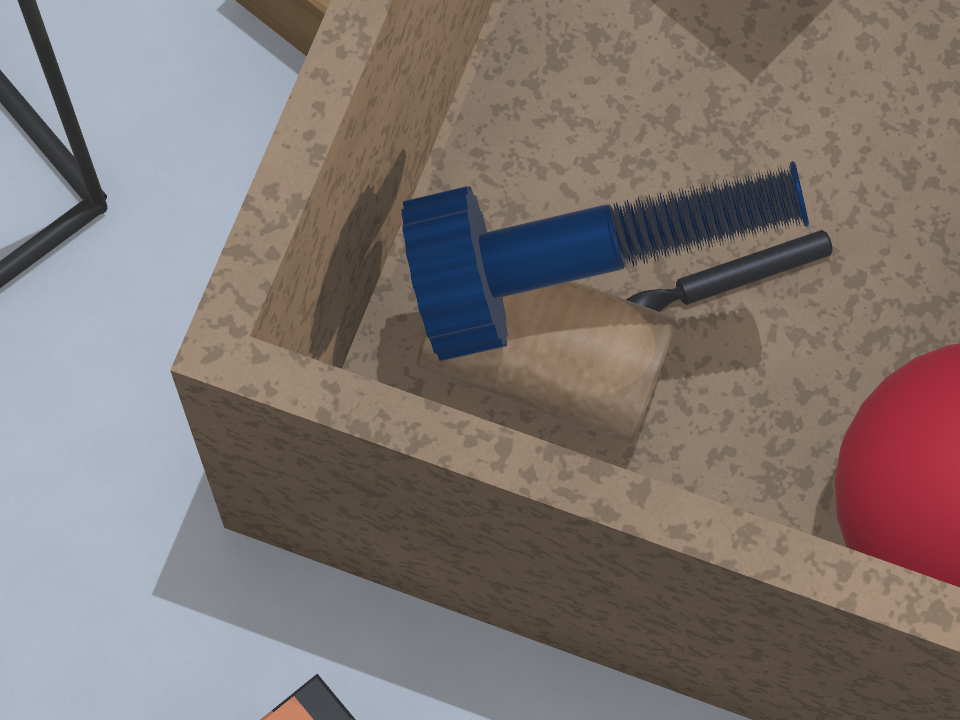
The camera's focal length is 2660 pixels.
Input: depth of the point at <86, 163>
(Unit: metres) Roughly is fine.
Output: 0.66
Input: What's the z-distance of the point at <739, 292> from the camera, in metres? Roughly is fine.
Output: 0.68
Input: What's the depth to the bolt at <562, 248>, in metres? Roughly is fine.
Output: 0.61
